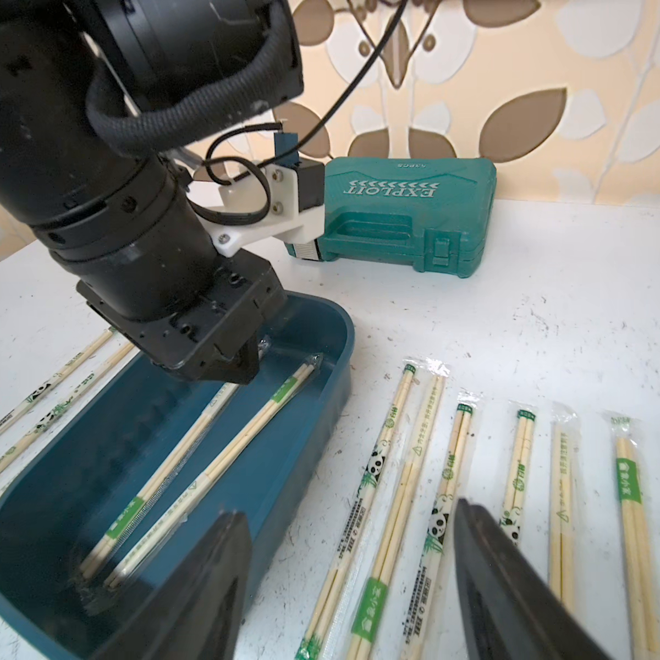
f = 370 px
Quick sanity check: is the smooth plastic tray at <59, 507> closer than 0.53 meters to the end effector tips? Answer yes or no. Answer: Yes.
Shift needed to aim at the green tool case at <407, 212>, excluding any forward motion? Answer: 0.070 meters right; 0.005 meters up.
